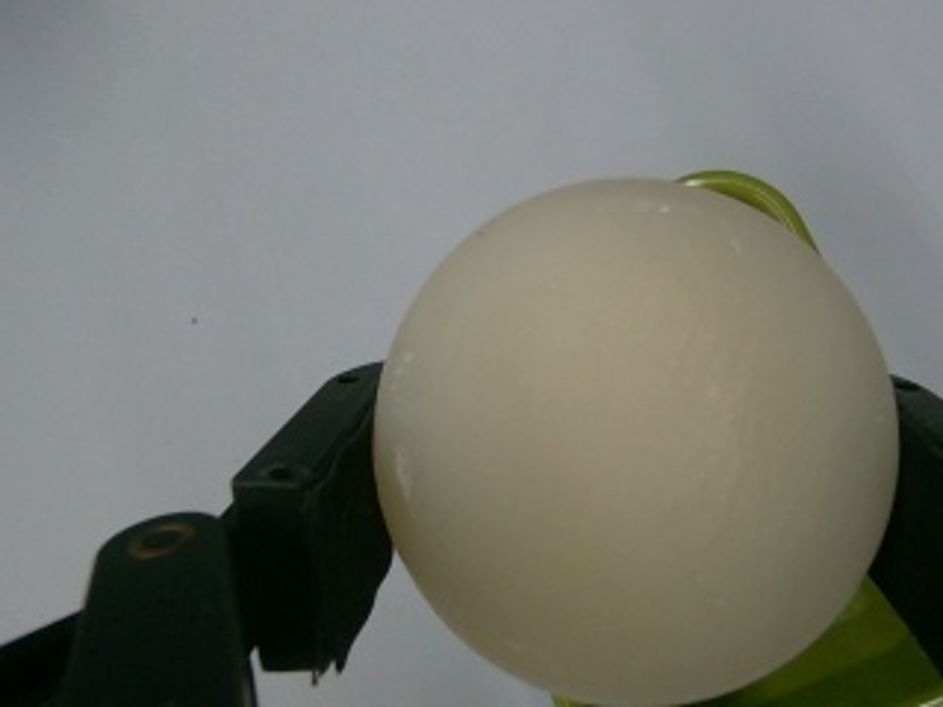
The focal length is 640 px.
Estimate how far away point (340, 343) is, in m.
0.191
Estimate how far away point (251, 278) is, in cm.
19.9
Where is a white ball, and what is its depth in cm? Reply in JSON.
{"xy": [637, 413], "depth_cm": 6.7}
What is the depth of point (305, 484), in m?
0.064
